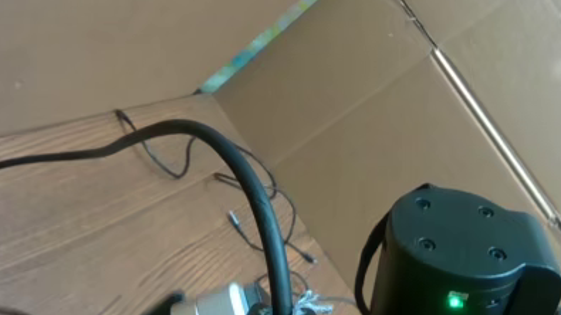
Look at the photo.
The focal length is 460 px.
Pixel (520, 278) further away than pixel (230, 64)? (Y/N) N.
Does pixel (164, 64) lie farther from the camera than pixel (320, 138)? (Y/N) N.
Straight-line distance, pixel (230, 64) to pixel (164, 64)? 0.274 meters.
Tell me which of pixel (218, 36) and pixel (206, 118) sits nearer to the lens. Pixel (218, 36).
what depth is pixel (347, 283) at 1.032 meters.
